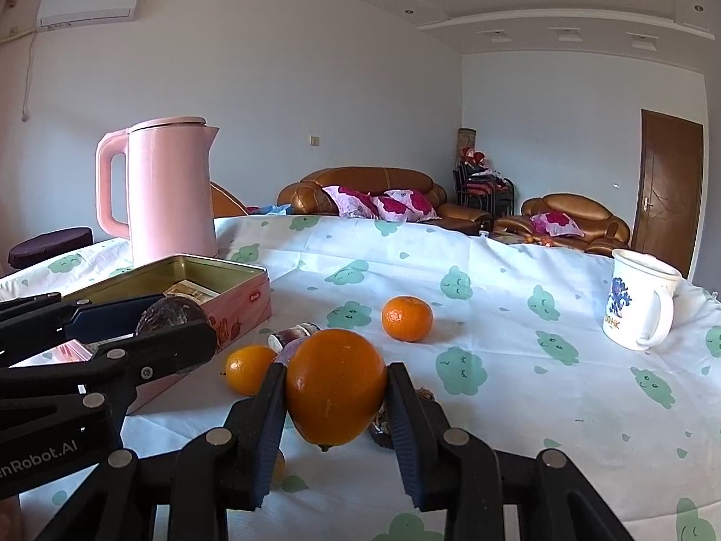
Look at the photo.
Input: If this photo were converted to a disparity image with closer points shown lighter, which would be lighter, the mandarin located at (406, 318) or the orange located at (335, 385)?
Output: The orange
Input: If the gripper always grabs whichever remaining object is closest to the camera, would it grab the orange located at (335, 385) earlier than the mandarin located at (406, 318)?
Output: Yes
